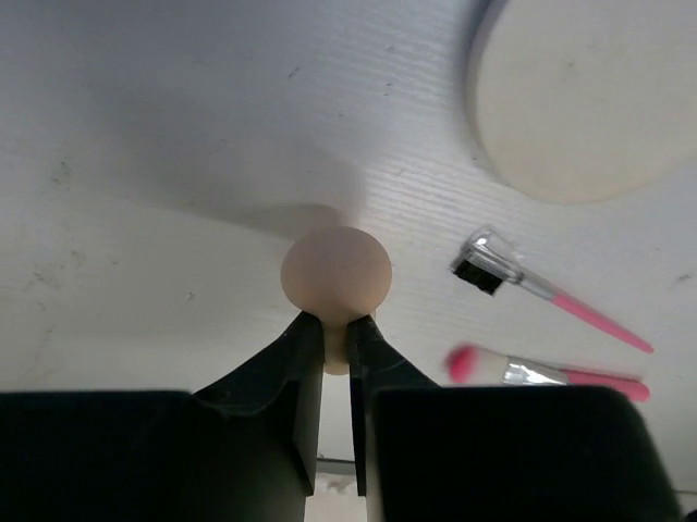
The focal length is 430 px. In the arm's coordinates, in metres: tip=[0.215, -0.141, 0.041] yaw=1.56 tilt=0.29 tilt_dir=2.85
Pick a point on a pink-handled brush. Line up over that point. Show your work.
Pink-handled brush: at (473, 364)
Where the gripper would land: (331, 264)
Gap right in the picture ≈ 0.071 m
Gap up in the picture ≈ -0.066 m
Picture right, in the arm's axes = (cos(yaw), sin(yaw)) = (cos(1.56), sin(1.56)) = (0.011, 1.000)
Picture up, in the arm's axes = (-sin(yaw), cos(yaw)) = (-1.000, 0.011)
Move = gap right × picture right + gap up × picture up = 0.071 × (0.011, 1.000) + (-0.066) × (-1.000, 0.011) = (0.067, 0.070) m
New position = tip + move = (0.215, -0.141) + (0.067, 0.070) = (0.282, -0.071) m
Distance to move = √(0.067² + 0.070²) = 0.097 m
Lined up to begin with (within 0.02 m)? 0.097 ≥ 0.02, so no
